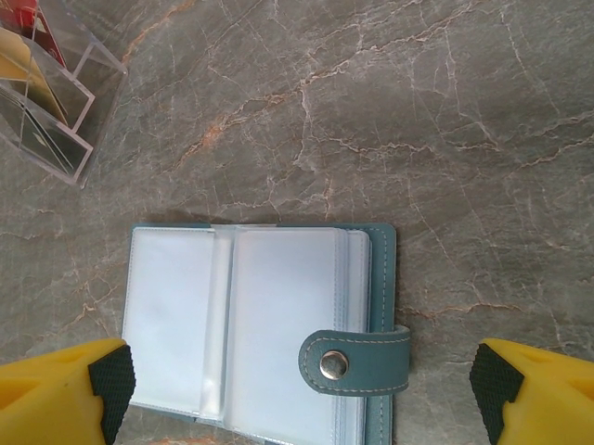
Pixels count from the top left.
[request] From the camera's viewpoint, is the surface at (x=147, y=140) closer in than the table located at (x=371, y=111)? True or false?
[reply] False
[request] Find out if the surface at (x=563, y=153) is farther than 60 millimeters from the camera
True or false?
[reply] True
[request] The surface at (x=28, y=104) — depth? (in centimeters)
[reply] Somewhere near 24.5 centimeters.
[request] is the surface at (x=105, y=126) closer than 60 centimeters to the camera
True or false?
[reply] True
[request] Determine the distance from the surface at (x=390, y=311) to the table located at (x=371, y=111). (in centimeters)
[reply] Just about 9.0 centimeters.
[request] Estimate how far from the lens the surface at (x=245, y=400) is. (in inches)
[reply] Depth: 6.8 inches.
